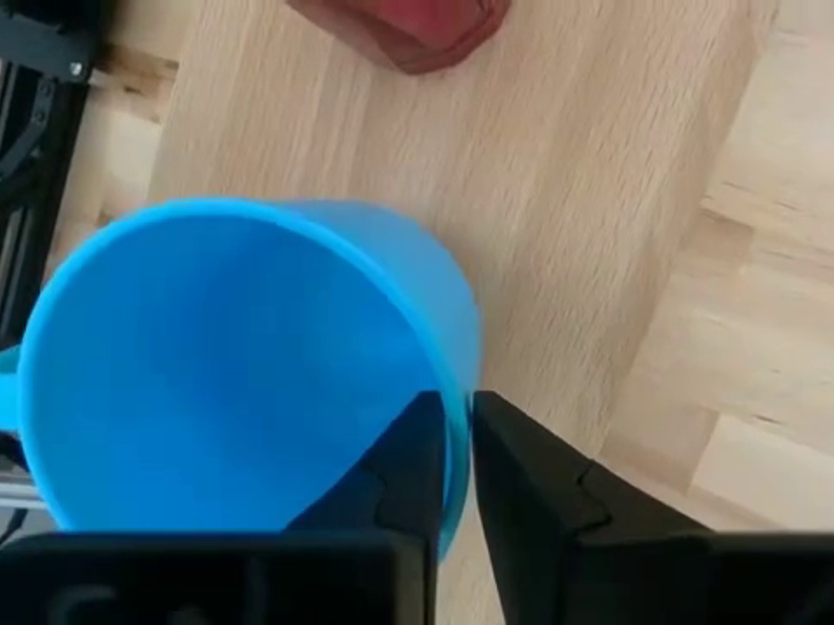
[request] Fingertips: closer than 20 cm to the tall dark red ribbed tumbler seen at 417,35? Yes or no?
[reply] Yes
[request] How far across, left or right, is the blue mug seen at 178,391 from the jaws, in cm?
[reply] 6.8 cm to the left
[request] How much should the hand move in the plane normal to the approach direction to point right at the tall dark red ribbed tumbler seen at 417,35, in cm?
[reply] 0.9 cm to the left, then 7.4 cm up
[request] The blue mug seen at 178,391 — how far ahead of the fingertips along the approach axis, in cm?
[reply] 2.7 cm
